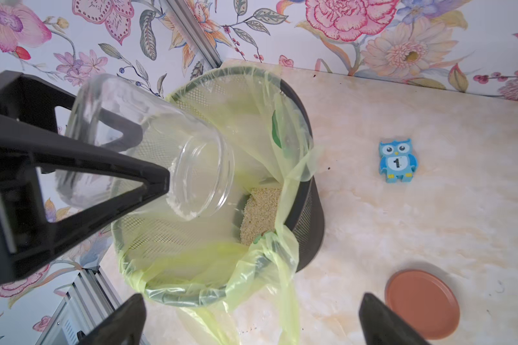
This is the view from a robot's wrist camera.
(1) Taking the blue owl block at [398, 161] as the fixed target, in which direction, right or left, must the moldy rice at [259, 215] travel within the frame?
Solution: Right
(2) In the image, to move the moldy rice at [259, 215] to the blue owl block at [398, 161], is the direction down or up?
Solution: Up
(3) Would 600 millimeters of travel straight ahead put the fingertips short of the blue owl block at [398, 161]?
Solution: No
